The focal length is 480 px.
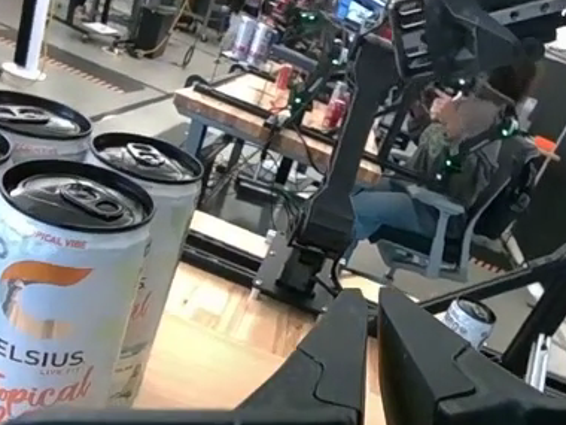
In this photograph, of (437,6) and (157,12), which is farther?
(157,12)

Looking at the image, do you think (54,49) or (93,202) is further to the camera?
(54,49)

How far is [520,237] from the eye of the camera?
158.65 inches

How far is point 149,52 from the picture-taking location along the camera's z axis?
5636 millimetres

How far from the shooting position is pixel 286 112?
1.881 meters

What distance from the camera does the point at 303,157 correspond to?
67.32 inches

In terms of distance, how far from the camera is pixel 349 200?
0.685 metres

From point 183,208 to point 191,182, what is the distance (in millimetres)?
13

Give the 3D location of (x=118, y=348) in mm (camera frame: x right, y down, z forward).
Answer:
(-70, 58, 209)

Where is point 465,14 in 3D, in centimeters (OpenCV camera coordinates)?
(11.3, -12.3, 29.4)

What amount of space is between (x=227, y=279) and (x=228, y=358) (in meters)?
0.373

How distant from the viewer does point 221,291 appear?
70.7 cm

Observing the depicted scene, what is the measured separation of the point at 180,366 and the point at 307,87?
65.14 inches

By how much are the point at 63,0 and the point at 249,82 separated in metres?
4.393

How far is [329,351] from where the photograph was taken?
7.2 centimetres

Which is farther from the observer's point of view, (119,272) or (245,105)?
(245,105)

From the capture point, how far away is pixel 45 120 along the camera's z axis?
0.242 meters

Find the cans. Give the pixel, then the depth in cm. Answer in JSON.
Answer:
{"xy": [54, 315], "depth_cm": 17.7}
